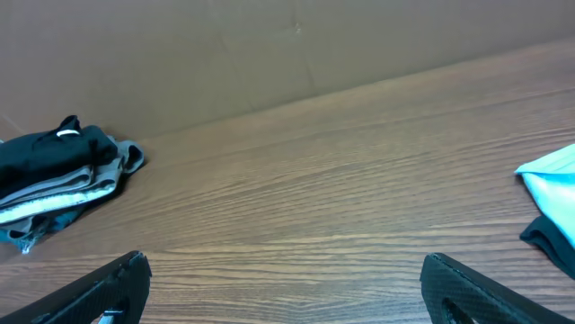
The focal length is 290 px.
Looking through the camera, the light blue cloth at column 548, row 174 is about 269mm away.
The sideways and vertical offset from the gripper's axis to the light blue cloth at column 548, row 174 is 245mm right and 52mm down.
